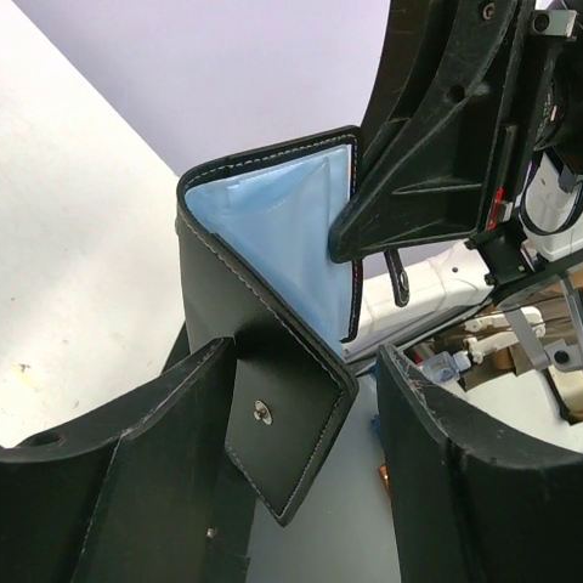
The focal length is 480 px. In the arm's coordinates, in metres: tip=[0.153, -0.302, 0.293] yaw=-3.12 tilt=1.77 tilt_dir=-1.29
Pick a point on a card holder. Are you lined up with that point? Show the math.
Card holder: at (290, 385)
Where the gripper would land if lowered straight down: left of the image
Offset right in the image ≈ -0.004 m
Offset up in the image ≈ -0.020 m
Image right, in the arm's axes = (cos(yaw), sin(yaw)) = (cos(-3.12), sin(-3.12)) = (-1.000, -0.022)
Image up, in the arm's axes = (-sin(yaw), cos(yaw)) = (0.022, -1.000)
Move = offset right × image right + offset up × image up = -0.004 × (-1.000, -0.022) + (-0.020) × (0.022, -1.000) = (0.004, 0.020) m
Goal = tip + move = (0.153, -0.302) + (0.004, 0.020) = (0.157, -0.282) m
Length of the move = √(0.004² + 0.020²) = 0.02040 m
Lined up (within 0.02 m)? 0.02040 ≥ 0.02, so no
